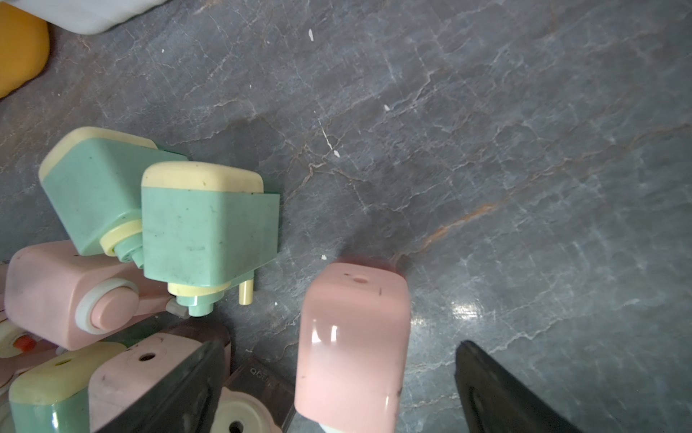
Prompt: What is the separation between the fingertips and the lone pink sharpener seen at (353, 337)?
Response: 0.7 inches

